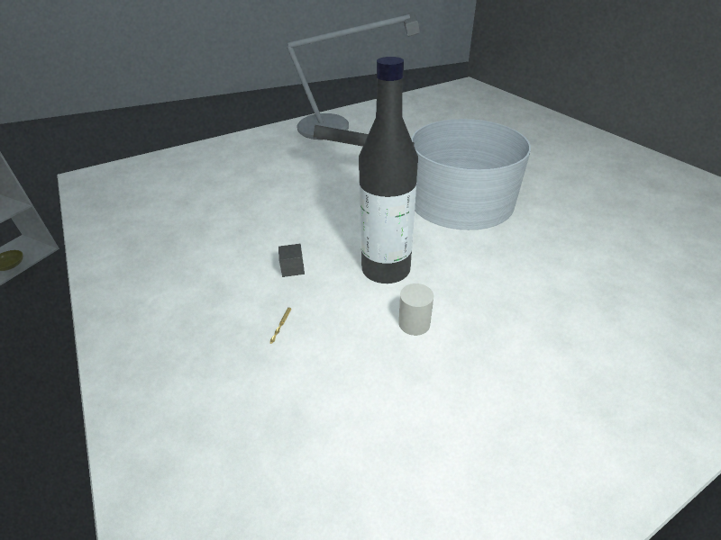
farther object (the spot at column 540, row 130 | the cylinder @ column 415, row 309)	The spot at column 540, row 130
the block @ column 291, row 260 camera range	64.7 cm
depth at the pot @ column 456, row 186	69.5 cm
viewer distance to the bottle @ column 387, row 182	53.7 cm
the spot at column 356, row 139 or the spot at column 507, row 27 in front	The spot at column 356, row 139
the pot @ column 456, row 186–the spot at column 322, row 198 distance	26.6 cm
